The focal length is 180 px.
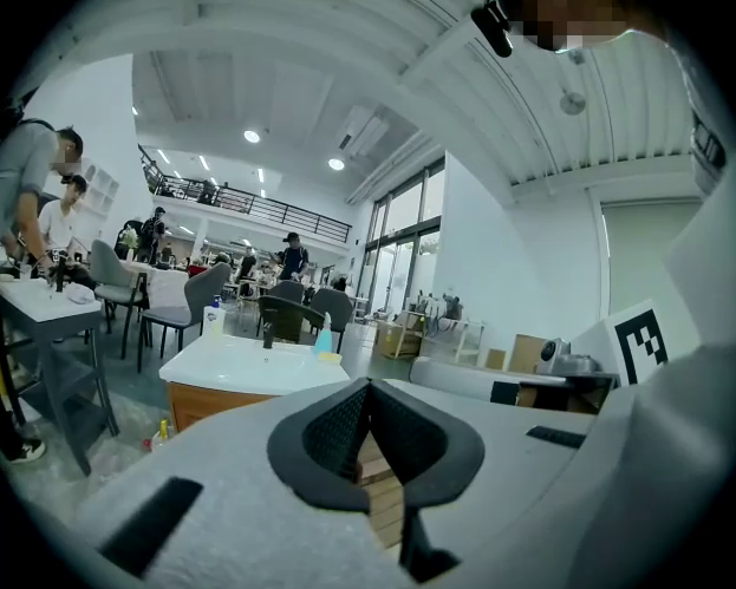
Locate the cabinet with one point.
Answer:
(207, 405)

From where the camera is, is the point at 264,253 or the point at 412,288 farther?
the point at 264,253

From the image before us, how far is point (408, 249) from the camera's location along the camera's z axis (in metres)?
4.224

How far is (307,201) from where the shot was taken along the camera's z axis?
19.829ft

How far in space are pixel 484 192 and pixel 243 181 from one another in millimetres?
7258

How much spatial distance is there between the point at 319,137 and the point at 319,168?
144.2cm

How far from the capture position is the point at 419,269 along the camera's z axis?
3.794 meters

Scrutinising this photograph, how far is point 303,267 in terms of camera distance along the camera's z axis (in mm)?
2749

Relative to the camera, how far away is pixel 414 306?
2.408m

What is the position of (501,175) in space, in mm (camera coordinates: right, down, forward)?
(1627, -1443, 1618)

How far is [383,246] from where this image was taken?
521.7cm

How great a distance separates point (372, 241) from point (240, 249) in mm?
4699

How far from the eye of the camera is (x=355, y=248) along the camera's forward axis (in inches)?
250.15

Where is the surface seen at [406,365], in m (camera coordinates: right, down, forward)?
(0.533, 0.975, 2.330)

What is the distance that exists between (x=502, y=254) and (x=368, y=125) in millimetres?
4482

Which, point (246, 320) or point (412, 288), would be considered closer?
point (246, 320)

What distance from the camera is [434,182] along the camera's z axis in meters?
3.776

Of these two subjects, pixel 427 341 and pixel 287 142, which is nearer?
pixel 427 341
